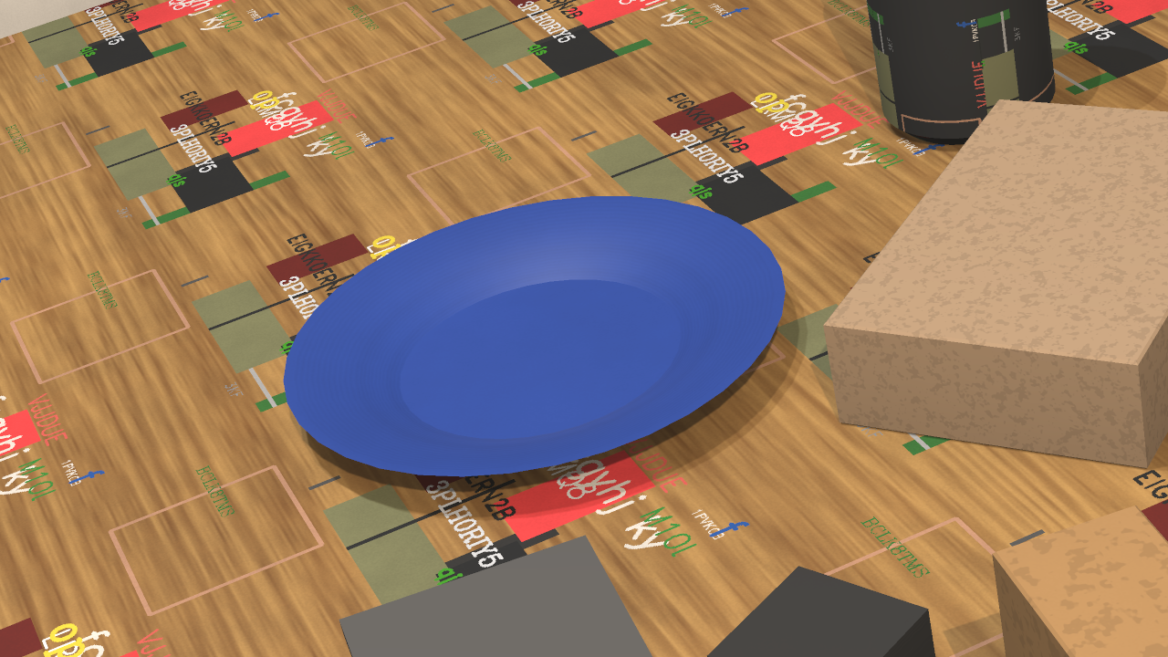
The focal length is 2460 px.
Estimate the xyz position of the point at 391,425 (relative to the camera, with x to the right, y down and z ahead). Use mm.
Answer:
(-64, 32, 811)

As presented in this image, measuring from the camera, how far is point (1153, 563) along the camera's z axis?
22.43 inches

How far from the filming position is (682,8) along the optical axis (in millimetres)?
1070

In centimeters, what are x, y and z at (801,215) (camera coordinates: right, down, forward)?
(7.9, -4.1, 89.6)

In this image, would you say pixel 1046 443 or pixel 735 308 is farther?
pixel 735 308

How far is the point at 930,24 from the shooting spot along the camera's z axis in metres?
0.888

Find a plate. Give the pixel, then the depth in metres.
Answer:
(534, 336), 0.853 metres

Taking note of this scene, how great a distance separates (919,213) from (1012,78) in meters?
0.119

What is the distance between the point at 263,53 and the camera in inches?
43.97

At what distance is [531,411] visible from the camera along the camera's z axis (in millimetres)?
813

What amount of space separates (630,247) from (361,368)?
10.8 cm

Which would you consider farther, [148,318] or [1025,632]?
[148,318]

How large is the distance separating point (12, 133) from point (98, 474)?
0.995 feet

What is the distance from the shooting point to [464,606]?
725mm

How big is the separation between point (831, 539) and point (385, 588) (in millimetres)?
137

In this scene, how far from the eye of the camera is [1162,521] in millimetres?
706

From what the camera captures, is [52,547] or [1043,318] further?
[52,547]

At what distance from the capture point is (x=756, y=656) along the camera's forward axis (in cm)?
62.6
